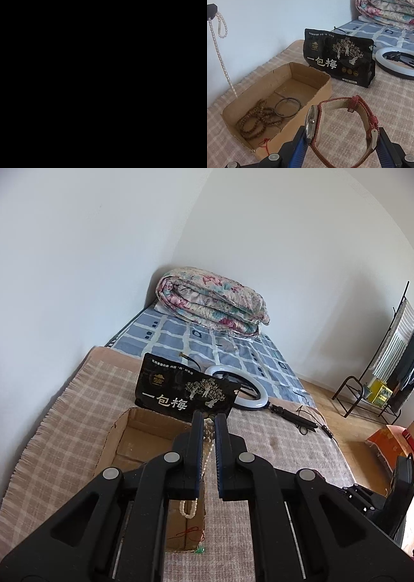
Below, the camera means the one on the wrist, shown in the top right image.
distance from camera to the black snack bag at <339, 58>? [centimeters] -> 42.9cm
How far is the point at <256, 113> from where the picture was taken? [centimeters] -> 37.0cm
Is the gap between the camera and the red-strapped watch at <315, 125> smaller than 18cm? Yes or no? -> Yes
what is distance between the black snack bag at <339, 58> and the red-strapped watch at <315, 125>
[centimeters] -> 34.9cm
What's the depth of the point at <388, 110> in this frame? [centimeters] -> 32.7cm
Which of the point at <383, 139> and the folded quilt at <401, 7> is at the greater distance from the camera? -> The folded quilt at <401, 7>
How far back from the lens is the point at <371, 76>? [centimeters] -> 41.1cm
